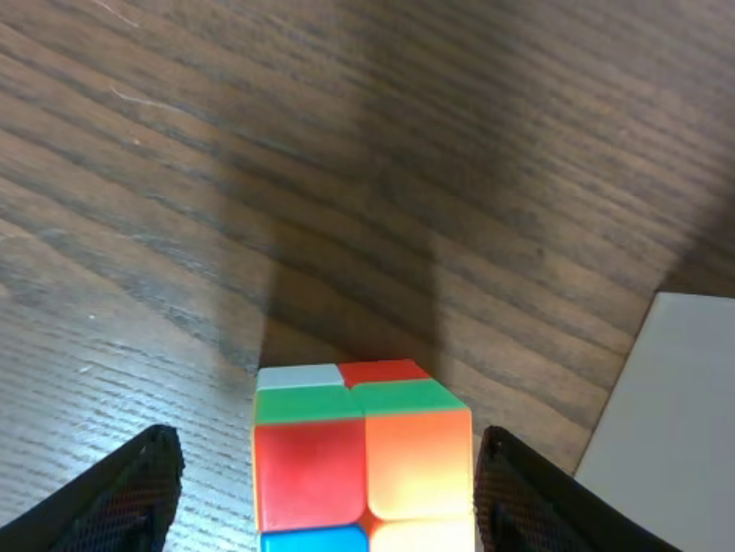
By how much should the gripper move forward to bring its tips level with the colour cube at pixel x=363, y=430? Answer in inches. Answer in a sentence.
Moving straight along its axis, the tool tip reaches the level of the colour cube at pixel x=363, y=430 after 0.5 in.

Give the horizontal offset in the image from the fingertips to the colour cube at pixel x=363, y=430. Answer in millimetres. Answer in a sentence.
The sideways correction needed to align the end effector with the colour cube at pixel x=363, y=430 is 10 mm right.

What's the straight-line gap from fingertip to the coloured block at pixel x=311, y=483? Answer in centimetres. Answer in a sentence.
The straight-line distance between the gripper tips and the coloured block at pixel x=311, y=483 is 1.7 cm.

